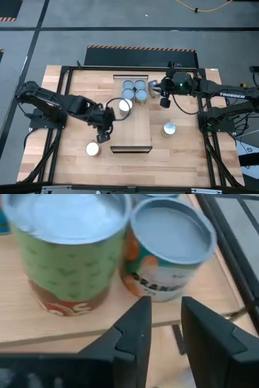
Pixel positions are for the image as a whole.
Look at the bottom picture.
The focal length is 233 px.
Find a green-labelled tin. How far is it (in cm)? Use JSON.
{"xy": [66, 249], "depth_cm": 10.8}
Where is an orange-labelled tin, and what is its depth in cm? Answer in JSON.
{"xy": [169, 249], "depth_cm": 15.6}
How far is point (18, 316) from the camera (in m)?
0.16
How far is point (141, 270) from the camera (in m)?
0.16
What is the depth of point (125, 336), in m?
0.07
